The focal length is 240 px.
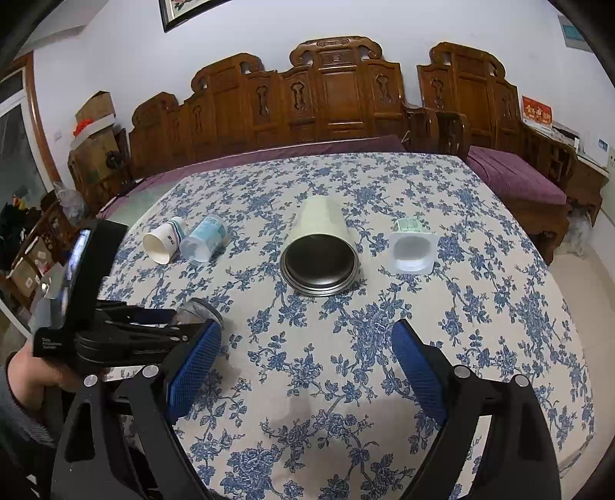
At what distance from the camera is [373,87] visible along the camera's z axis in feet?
3.34

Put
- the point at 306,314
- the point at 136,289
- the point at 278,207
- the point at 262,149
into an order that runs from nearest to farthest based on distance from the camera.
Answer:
the point at 306,314 < the point at 136,289 < the point at 278,207 < the point at 262,149

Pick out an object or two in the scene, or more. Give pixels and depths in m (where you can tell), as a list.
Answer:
- cream steel tumbler [321, 250]: 0.297 m
- clear plastic cup [203, 239]
- blue floral tablecloth [384, 307]: 0.266 m
- paper cup [163, 242]: 0.375 m
- white yogurt pot [413, 248]: 0.278 m

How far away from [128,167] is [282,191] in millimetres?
1922

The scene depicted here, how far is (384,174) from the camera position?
533 millimetres

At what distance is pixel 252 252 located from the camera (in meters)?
0.38

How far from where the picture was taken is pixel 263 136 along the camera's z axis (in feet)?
4.22

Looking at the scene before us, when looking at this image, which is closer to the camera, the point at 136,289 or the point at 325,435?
the point at 325,435

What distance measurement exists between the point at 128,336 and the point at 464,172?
0.73 metres

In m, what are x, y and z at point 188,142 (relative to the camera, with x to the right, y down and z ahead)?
(-0.843, -0.834, 1.390)

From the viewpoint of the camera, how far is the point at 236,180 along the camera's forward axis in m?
0.65

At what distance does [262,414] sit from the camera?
0.635 feet

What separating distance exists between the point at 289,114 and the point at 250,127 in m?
0.26

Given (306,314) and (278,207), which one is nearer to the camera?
(306,314)

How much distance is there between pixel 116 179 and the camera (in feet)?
4.59

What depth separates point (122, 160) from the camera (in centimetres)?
140.8

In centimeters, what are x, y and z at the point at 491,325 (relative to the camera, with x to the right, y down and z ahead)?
(22.3, 8.0, 21.1)

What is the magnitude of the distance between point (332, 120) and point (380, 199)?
97.7 centimetres
